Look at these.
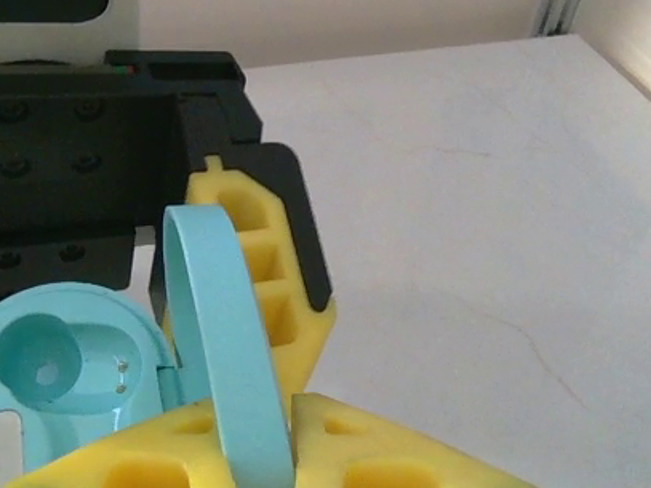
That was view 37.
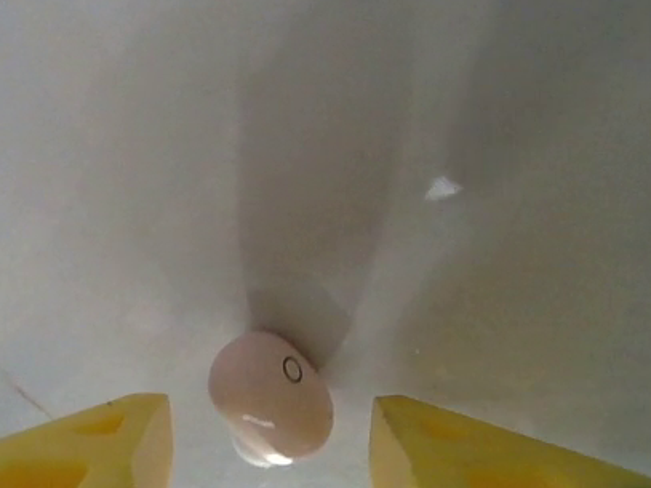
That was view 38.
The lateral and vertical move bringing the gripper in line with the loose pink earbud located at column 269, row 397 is 0 mm left and 8 mm up.
